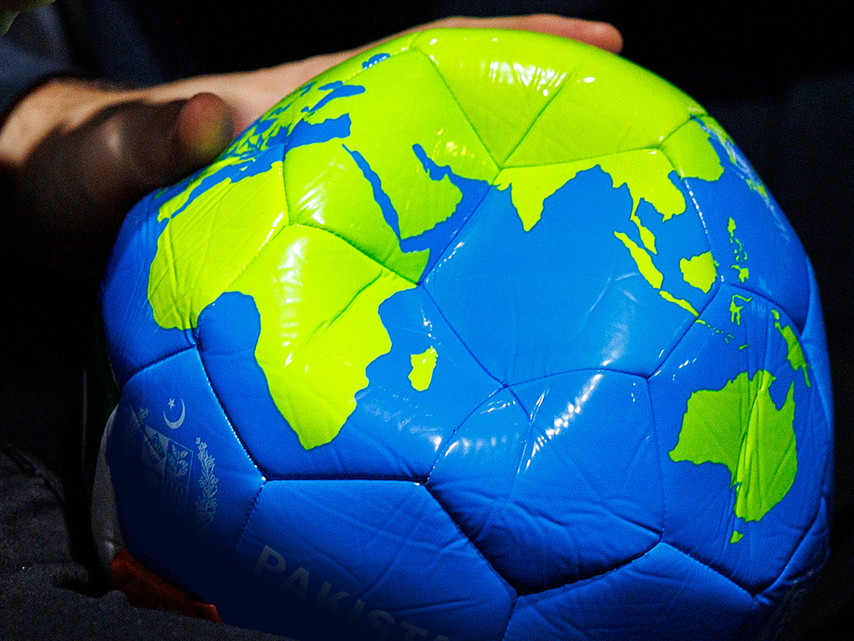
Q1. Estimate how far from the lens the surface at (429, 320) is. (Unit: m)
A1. 0.468 m

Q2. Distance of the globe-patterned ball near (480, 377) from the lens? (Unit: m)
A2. 0.462 m

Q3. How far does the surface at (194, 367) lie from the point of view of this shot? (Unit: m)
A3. 0.475 m

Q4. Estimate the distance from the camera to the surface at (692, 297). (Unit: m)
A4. 0.474 m

